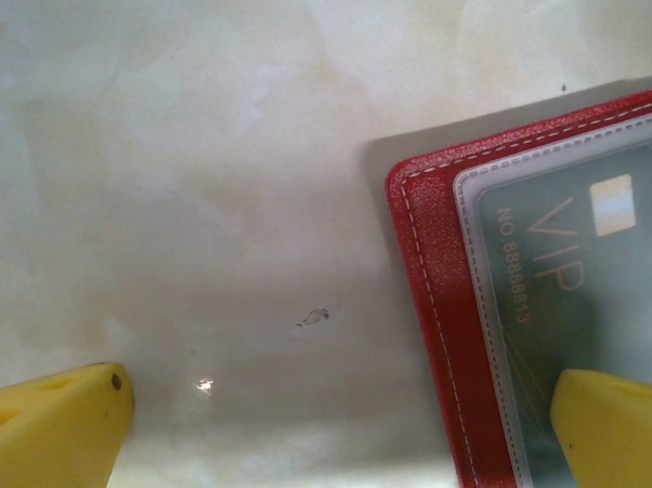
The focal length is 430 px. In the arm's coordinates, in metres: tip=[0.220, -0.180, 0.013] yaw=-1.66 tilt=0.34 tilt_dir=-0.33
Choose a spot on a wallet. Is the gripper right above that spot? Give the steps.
Wallet: at (545, 233)
Spot straight below the gripper: (341, 380)
Error right in the image ~ 0.040 m
Error up in the image ~ 0.036 m
Image right, in the arm's axes = (cos(yaw), sin(yaw)) = (cos(-1.66), sin(-1.66)) = (-0.089, -0.996)
Image up, in the arm's axes = (-sin(yaw), cos(yaw)) = (0.996, -0.089)
Move = error right * image right + error up * image up = 0.040 * (-0.089, -0.996) + 0.036 * (0.996, -0.089) = (0.032, -0.043) m
Target = tip + move = (0.220, -0.180) + (0.032, -0.043) = (0.252, -0.223) m
Distance to move = sqrt(0.032**2 + (-0.043)**2) = 0.054 m
Lined up (within 0.02 m)? 0.054 >= 0.02, so no
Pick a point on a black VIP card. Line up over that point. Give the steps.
Black VIP card: at (586, 241)
Spot straight below the gripper: (341, 380)
Error right in the image ~ 0.049 m
Error up in the image ~ 0.034 m
Image right, in the arm's axes = (cos(yaw), sin(yaw)) = (cos(-1.66), sin(-1.66)) = (-0.089, -0.996)
Image up, in the arm's axes = (-sin(yaw), cos(yaw)) = (0.996, -0.089)
Move = error right * image right + error up * image up = 0.049 * (-0.089, -0.996) + 0.034 * (0.996, -0.089) = (0.030, -0.052) m
Target = tip + move = (0.220, -0.180) + (0.030, -0.052) = (0.250, -0.232) m
Distance to move = sqrt(0.030**2 + (-0.052)**2) = 0.060 m
Lined up to begin with (within 0.02 m)? 0.060 >= 0.02, so no
